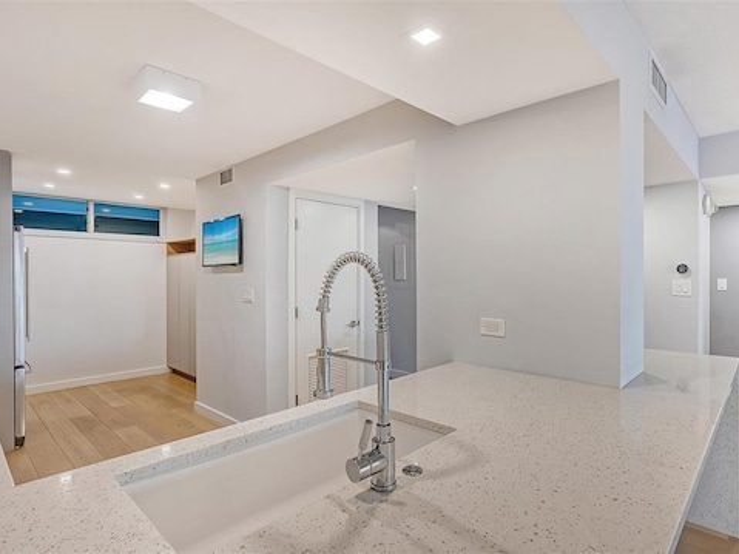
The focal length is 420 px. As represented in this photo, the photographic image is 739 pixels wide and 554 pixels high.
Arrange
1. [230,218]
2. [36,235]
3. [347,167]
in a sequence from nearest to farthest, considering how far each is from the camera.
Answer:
[347,167], [230,218], [36,235]

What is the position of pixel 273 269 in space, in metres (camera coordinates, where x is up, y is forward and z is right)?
(0.07, 3.61, -0.79)

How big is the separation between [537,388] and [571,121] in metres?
1.15

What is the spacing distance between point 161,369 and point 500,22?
630 centimetres

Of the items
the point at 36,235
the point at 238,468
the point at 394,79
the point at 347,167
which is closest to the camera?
the point at 238,468

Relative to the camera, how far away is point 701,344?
3.37m

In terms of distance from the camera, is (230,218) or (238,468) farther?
(230,218)

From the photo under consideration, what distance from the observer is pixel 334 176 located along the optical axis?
3.24 meters

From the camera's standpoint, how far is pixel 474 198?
2115 millimetres

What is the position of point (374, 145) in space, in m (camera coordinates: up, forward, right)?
(0.81, 2.62, 0.04)

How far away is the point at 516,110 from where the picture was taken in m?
1.95

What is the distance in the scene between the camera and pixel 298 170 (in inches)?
125

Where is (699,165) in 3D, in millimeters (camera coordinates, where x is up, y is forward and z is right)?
(883, 3203, 2627)

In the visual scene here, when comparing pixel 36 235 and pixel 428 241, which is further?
pixel 36 235

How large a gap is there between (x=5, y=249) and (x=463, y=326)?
3605 mm

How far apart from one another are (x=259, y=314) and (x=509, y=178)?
2.41m

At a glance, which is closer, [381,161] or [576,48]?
[576,48]

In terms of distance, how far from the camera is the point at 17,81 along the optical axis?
222 cm

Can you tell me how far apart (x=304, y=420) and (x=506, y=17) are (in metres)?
1.41

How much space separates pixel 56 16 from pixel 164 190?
3.51 meters

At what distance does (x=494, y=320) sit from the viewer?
2.04m

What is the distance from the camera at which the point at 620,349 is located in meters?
1.68

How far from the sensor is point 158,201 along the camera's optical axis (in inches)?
226
